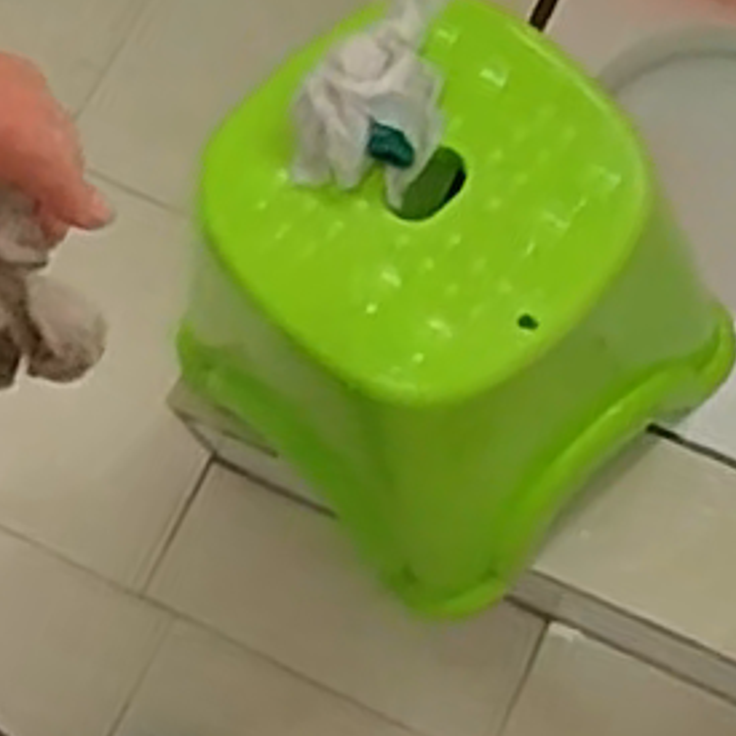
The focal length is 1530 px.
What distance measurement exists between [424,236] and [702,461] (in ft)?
1.094

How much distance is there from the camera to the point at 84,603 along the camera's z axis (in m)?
1.271

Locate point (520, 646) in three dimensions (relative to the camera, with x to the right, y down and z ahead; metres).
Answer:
(0.120, 0.217, 1.209)

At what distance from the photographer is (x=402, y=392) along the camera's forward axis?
2.671 ft

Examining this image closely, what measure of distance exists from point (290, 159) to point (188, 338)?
288 millimetres

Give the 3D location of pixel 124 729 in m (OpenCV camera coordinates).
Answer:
(-0.190, 0.282, 1.243)

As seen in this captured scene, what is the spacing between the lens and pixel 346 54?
0.812m

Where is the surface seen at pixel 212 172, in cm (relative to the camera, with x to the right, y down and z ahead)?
(-8.7, -11.0, 86.2)

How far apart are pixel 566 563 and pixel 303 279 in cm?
32.7

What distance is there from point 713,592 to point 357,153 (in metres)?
0.410

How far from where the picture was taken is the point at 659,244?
0.999 meters

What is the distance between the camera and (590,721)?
119.5 cm

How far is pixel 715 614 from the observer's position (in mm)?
1021

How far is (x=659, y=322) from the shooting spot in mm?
1020

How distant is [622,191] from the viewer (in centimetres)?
82.4

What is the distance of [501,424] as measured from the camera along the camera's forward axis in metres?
1.014

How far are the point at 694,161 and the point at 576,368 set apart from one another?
0.328 m
